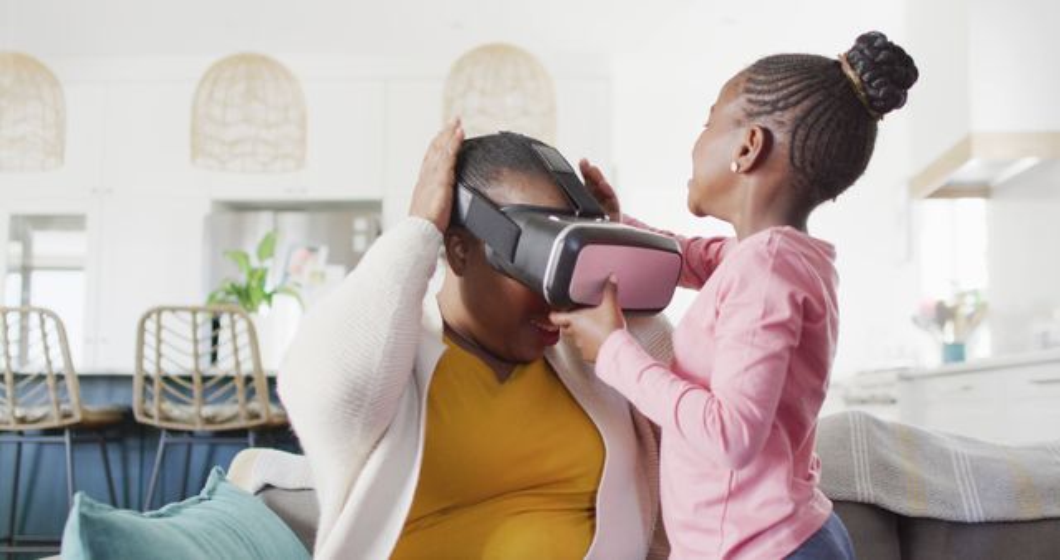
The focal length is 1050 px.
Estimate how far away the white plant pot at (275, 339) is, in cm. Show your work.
Edge pixels: (297, 300), (264, 370)
Actual span ≈ 26.8 cm
Span in pixels = √((297 − 264)² + (370 − 300)²) = 77 px
Distance = focal length × actual span / span in pixels = 1050 × 26.8 / 77 = 365.5 cm
